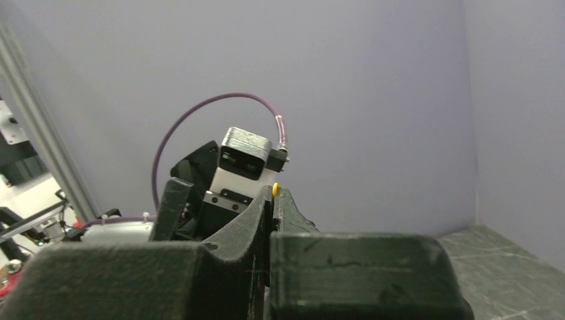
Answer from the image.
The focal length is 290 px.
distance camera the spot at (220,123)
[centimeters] 69.9
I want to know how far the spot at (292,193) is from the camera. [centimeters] 76.8
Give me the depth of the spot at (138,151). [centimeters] 68.6
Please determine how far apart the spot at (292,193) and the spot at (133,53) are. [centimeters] 49.9
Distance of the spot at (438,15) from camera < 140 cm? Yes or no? Yes
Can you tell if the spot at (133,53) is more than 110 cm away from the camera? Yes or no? No
